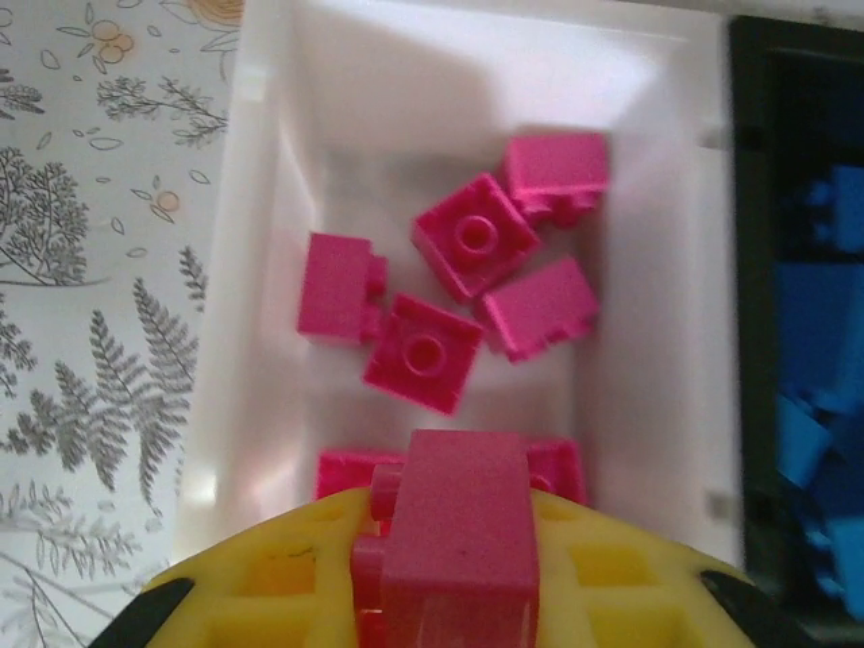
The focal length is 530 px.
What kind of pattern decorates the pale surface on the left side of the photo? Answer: Botanical line drawings
What is the Euclidean distance from the gripper fingertips to the pink lego at column 456, row 527? Answer: 0.9in
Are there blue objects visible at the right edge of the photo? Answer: Yes, there are blue objects inside a dark container at the right edge.
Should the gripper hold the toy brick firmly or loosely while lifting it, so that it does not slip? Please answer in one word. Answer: Firmly
